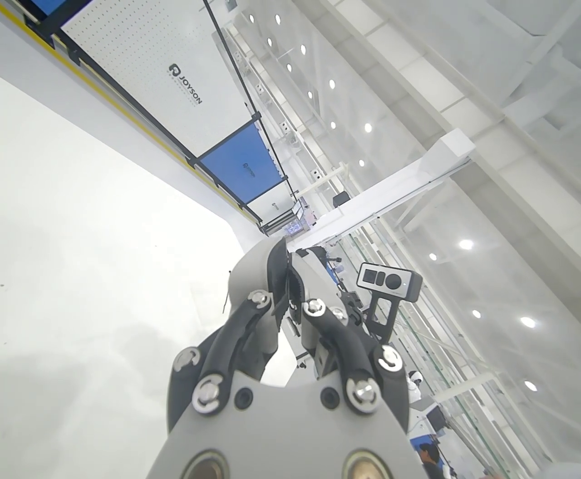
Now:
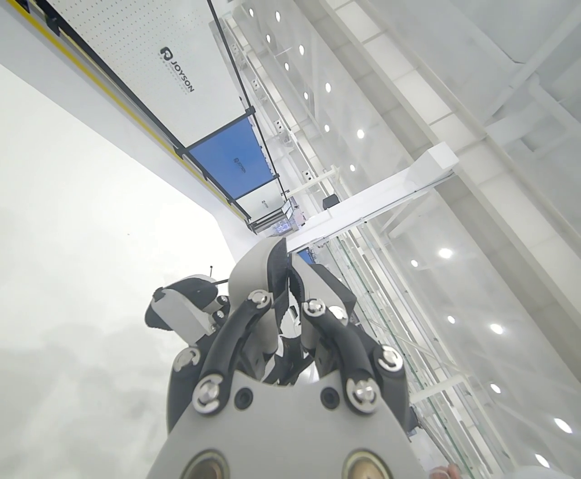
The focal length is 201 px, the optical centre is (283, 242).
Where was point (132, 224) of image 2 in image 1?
[157, 235]
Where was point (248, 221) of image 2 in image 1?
[259, 224]
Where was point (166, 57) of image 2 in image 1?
[174, 73]
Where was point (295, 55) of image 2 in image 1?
[297, 55]
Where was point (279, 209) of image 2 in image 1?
[290, 210]
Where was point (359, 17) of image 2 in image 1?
[360, 10]
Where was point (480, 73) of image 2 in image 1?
[494, 53]
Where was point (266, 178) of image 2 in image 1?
[275, 180]
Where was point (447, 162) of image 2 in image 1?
[462, 149]
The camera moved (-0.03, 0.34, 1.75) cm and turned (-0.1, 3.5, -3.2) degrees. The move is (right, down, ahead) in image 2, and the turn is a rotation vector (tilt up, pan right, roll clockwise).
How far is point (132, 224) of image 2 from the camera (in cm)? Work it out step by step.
Same point in image 1: (157, 235)
Lens distortion: small
With the camera's turn undone = (157, 235) rotated by (0.1, -3.5, 3.2) degrees = (140, 227)
Parallax in x = 140 − 132 = 8 px, too small to triangulate
Estimated depth ≈ 33.9 cm
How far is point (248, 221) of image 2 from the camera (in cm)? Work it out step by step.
Same point in image 1: (259, 224)
Lens distortion: small
With the camera's turn undone = (259, 224) rotated by (0.1, -3.5, 3.2) degrees = (248, 222)
Parallax in y = 222 − 221 = 1 px, too small to triangulate
Estimated depth ≈ 323.1 cm
